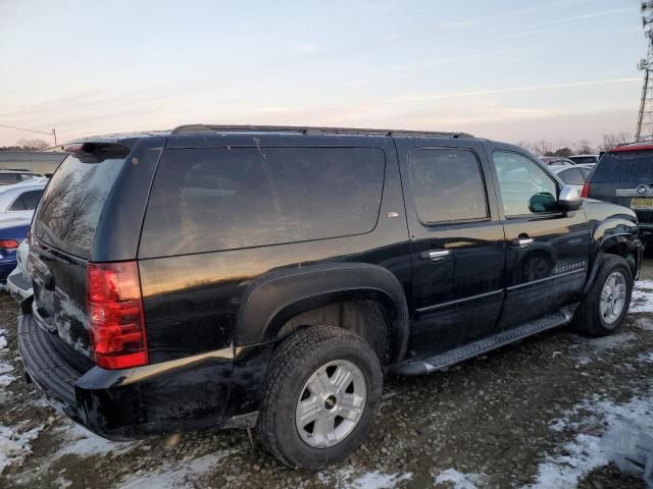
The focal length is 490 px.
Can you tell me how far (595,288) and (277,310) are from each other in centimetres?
343

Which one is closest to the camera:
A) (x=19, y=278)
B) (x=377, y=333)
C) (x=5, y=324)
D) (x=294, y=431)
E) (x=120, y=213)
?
(x=120, y=213)

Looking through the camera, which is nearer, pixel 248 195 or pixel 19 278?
pixel 248 195

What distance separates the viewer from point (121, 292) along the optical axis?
2133 mm

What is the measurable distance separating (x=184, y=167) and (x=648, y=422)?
324 centimetres

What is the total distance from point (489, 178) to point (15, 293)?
4.28m

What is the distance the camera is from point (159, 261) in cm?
220

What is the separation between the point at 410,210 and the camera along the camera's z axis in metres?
3.11

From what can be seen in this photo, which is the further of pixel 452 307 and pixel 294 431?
pixel 452 307

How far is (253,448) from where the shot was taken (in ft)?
9.71

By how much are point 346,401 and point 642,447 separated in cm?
173

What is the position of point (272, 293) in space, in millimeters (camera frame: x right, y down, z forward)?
(-268, 247, 2443)

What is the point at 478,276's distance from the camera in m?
3.44

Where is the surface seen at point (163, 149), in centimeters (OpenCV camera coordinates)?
(-77, -45, 232)

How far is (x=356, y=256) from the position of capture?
9.18 ft

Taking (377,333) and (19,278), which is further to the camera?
(19,278)

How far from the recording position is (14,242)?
20.5ft

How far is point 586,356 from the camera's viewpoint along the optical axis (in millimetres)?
4277

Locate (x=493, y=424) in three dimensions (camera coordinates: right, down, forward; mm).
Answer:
(1090, 1176, 3191)

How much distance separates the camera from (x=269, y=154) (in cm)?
263

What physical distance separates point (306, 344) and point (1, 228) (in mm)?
5518

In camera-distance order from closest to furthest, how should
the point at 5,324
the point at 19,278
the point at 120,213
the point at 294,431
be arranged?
the point at 120,213
the point at 294,431
the point at 19,278
the point at 5,324

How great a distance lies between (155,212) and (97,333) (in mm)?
598
